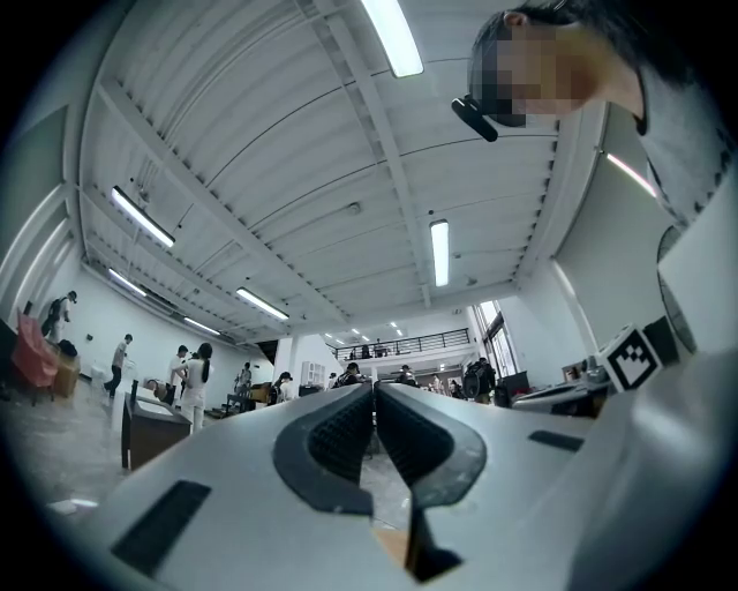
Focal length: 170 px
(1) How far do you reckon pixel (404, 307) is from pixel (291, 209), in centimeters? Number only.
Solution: 287.0
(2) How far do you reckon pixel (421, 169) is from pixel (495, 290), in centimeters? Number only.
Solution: 293.3
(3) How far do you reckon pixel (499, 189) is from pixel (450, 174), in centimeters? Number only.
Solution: 67.4
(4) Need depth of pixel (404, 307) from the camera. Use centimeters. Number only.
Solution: 375.2
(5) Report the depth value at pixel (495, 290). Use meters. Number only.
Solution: 3.147
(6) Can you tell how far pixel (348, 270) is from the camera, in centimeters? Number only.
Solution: 274.3
